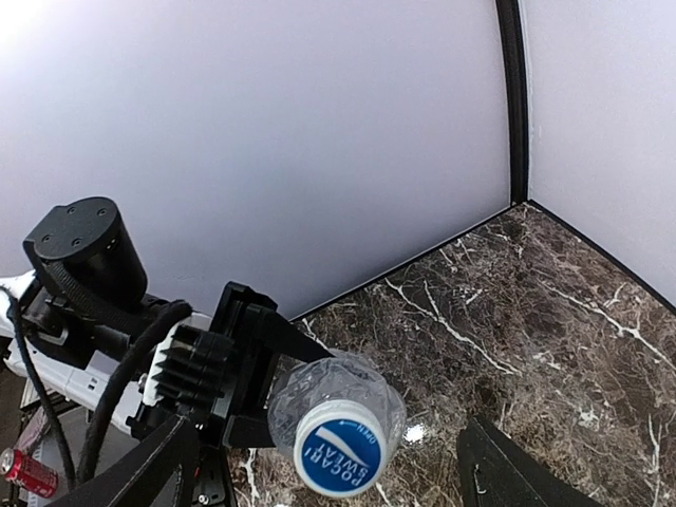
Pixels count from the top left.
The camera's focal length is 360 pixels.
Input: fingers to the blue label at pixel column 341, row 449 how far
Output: 12mm
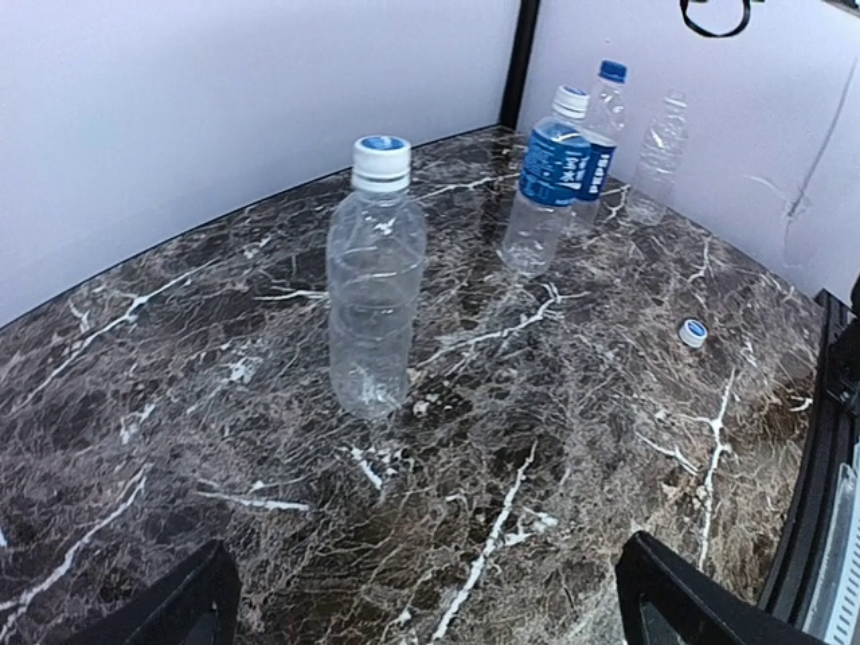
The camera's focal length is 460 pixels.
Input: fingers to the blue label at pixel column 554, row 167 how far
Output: 397mm
